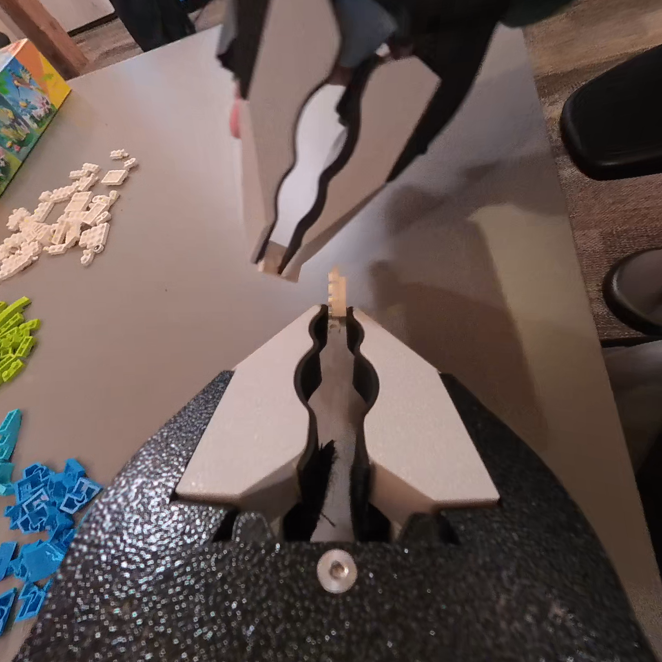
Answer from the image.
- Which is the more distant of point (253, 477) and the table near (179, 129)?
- the table near (179, 129)
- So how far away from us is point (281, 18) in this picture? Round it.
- ~11 cm
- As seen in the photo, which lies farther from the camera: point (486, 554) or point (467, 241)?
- point (467, 241)
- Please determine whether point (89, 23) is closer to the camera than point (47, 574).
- no
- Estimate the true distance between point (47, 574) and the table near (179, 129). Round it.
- ~37 cm
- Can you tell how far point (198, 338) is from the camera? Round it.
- ~21 cm
